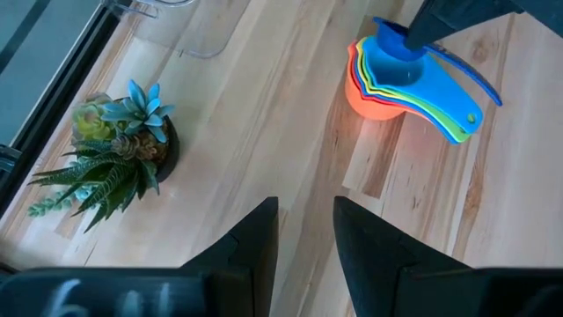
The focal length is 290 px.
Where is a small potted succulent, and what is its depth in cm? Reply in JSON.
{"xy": [126, 143], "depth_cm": 24.0}
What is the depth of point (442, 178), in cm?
32.1
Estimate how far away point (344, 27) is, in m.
0.377
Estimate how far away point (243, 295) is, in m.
0.050
